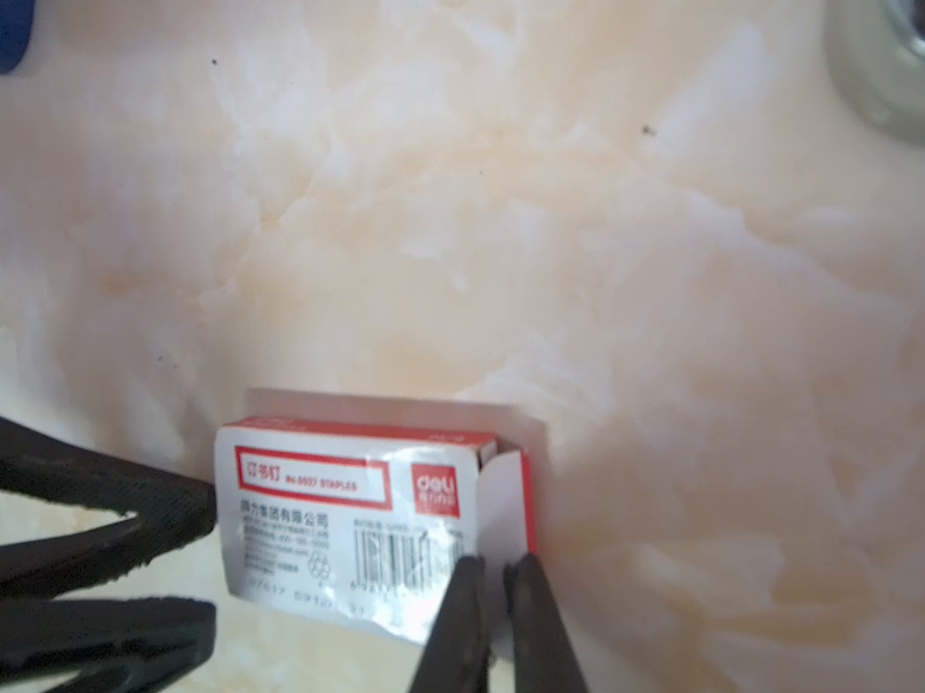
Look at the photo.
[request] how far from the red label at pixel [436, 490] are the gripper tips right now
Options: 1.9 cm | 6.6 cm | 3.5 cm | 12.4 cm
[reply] 1.9 cm
